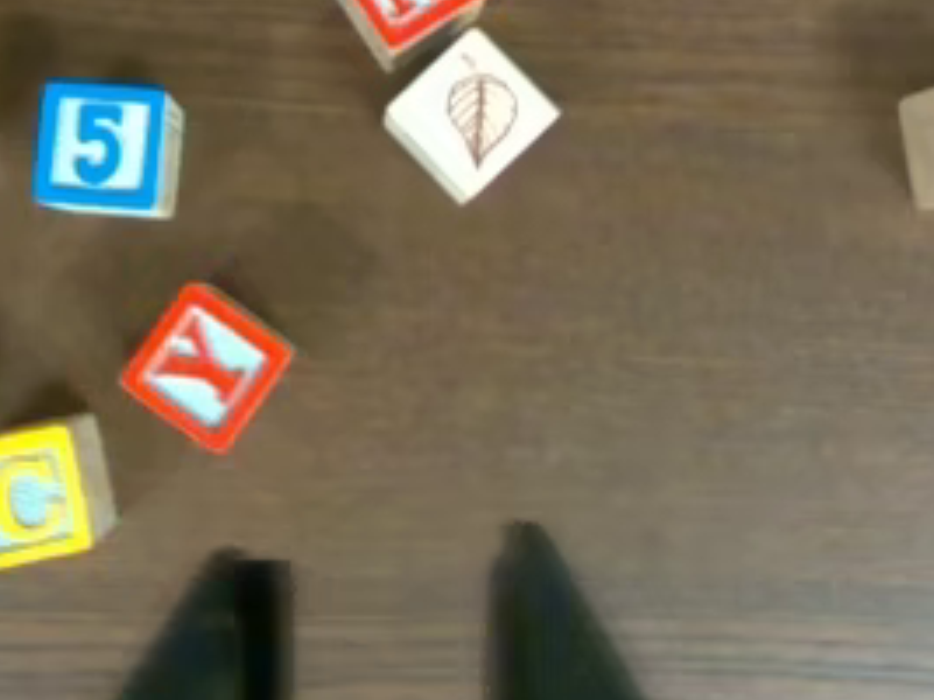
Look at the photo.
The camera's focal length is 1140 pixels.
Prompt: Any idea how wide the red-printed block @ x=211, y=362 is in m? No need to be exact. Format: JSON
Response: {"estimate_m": 0.03}

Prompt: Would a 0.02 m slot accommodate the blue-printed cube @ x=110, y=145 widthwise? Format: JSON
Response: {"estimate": false}

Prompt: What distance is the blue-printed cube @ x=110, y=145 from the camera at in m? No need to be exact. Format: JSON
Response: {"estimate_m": 0.28}

